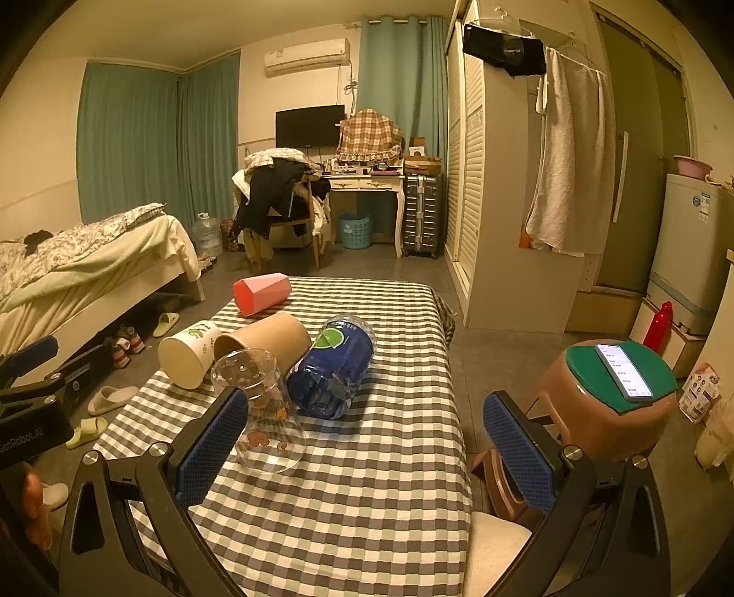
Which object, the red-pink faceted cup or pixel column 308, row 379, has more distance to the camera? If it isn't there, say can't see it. Looks like the red-pink faceted cup.
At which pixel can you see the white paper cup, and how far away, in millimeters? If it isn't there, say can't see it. column 190, row 354, 279 millimeters
